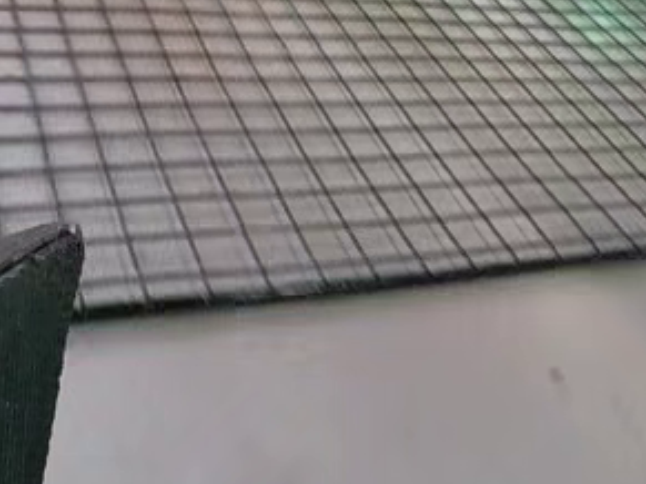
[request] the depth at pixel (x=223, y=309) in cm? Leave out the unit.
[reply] 17.2
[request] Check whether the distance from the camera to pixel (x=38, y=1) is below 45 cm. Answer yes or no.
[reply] Yes.
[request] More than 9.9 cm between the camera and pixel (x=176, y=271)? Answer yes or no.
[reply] Yes.
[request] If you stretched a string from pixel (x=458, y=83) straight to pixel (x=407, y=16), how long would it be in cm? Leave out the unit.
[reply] 3.9
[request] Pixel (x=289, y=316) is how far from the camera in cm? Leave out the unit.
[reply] 17.5
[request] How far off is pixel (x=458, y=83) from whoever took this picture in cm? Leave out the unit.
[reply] 26.5
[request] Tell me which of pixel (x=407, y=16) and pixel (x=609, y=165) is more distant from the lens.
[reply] pixel (x=407, y=16)
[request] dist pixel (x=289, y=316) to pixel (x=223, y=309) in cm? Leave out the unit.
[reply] 1.3
